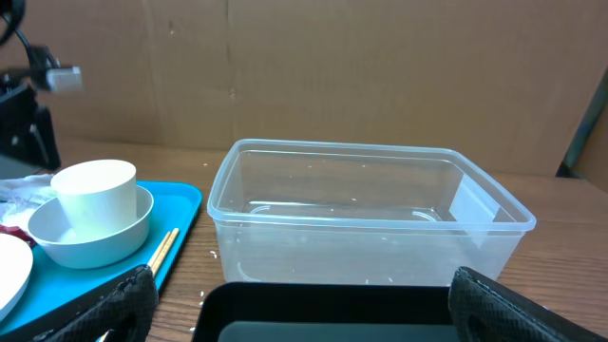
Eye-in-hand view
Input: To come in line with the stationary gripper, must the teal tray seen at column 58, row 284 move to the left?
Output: no
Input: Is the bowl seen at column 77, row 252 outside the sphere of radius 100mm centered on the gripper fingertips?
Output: yes
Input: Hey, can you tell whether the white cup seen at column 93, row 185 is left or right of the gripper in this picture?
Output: left
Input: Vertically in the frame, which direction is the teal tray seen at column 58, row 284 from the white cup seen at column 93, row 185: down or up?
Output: down
